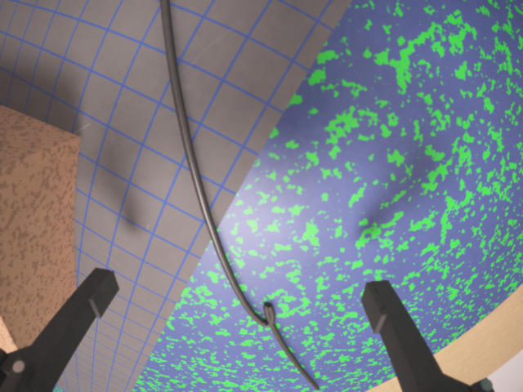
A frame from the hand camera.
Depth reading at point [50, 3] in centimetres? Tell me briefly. The photo places point [50, 3] at a depth of 7.8 cm.
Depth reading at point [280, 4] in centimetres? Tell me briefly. The photo places point [280, 4] at a depth of 8.5 cm.
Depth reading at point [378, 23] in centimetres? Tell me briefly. The photo places point [378, 23] at a depth of 8.6 cm.
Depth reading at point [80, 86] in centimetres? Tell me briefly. The photo places point [80, 86] at a depth of 9.6 cm.
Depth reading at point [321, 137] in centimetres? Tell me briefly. The photo places point [321, 137] at a depth of 10.6 cm.
